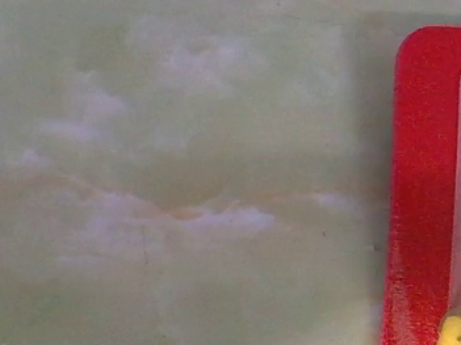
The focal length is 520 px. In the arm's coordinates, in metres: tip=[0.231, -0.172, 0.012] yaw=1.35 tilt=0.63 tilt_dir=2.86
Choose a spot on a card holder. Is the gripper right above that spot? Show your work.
Card holder: pixel (422, 230)
Where the gripper would land: (179, 308)
Offset right in the image: about 0.044 m
Offset up in the image: about 0.015 m
Image right, in the arm's axes = (cos(yaw), sin(yaw)) = (cos(1.35), sin(1.35)) = (0.219, 0.976)
Image up, in the arm's axes = (-sin(yaw), cos(yaw)) = (-0.976, 0.219)
Move = offset right * image right + offset up * image up = 0.044 * (0.219, 0.976) + 0.015 * (-0.976, 0.219) = (-0.005, 0.046) m
New position = tip + move = (0.231, -0.172) + (-0.005, 0.046) = (0.226, -0.126) m
Length of the move = sqrt((-0.005)^2 + 0.046^2) = 0.046 m
Lined up (within 0.02 m)? 0.046 >= 0.02, so no
